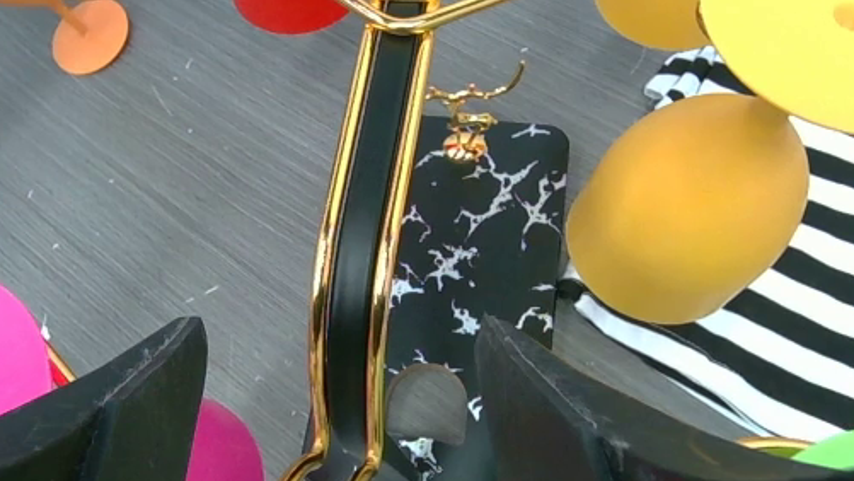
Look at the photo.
**Fingertips to the striped cloth located at (798, 360), what's the distance in mm?**
Close to 362 mm.

